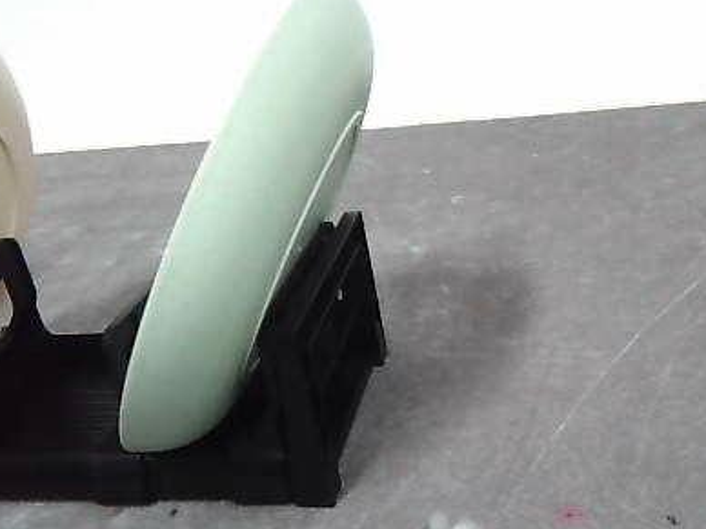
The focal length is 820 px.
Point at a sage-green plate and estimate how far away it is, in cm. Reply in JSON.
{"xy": [268, 179], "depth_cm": 24.1}
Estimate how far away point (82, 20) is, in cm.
74.5
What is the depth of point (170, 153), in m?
0.76
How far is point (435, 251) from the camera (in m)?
0.52
